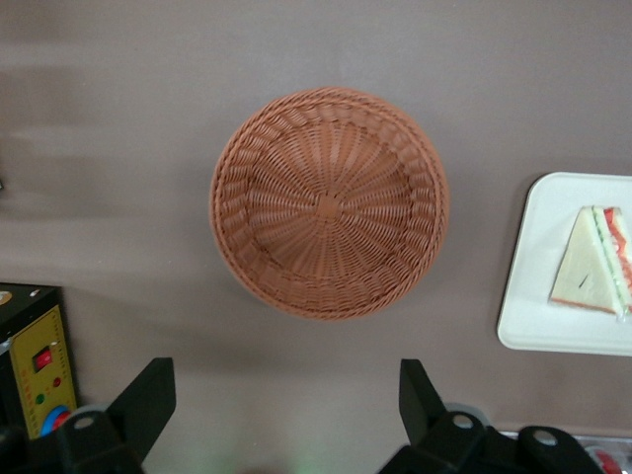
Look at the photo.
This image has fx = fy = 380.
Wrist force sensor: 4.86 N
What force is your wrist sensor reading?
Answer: The wrist sensor is reading 4.86 N.
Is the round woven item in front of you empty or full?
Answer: Empty
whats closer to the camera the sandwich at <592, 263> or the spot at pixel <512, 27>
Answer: spot at pixel <512, 27>
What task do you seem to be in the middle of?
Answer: I seem to be moving food between a plate and a basket on a table.
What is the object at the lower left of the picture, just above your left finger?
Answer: It is a black and yellow box with a red switch and coloured buttons or lights.
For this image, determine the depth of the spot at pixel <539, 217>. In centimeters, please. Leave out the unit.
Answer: 51.9
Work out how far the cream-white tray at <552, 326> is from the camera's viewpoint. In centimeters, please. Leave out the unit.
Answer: 57.2
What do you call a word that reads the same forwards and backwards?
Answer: A palindrome
